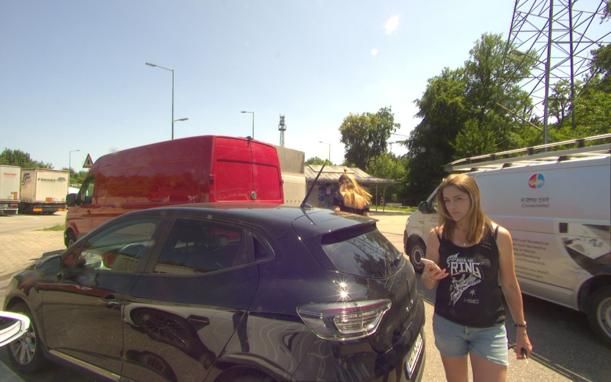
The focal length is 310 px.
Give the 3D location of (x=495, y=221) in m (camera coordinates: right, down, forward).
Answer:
(1.00, 0.13, 1.64)

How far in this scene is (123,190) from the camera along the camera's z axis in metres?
6.48

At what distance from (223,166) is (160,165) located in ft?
4.82

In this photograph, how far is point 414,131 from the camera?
183ft

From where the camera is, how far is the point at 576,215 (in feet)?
11.2

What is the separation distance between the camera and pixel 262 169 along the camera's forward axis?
18.9 ft

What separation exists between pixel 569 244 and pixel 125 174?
7.43 metres

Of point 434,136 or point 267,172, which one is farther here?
point 434,136

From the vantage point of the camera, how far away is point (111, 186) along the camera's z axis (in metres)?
6.82

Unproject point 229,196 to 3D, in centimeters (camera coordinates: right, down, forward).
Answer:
(-126, -1, 513)

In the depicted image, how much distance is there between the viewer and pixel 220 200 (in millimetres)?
5010

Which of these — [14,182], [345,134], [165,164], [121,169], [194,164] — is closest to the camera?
[194,164]

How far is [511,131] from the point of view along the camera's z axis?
52787mm

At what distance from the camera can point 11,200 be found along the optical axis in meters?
25.1

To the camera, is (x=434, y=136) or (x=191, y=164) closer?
(x=191, y=164)

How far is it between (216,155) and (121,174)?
3.01 m

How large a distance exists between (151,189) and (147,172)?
1.24 ft

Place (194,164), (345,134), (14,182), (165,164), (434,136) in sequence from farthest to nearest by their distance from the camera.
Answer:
(345,134) > (434,136) > (14,182) > (165,164) > (194,164)

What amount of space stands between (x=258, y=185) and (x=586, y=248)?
4.55 m

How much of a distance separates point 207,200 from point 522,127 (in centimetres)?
6104

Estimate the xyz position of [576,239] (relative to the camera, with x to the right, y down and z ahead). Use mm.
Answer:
(2963, 451, 3421)

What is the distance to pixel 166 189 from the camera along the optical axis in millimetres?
5537

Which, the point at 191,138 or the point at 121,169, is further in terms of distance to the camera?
the point at 121,169
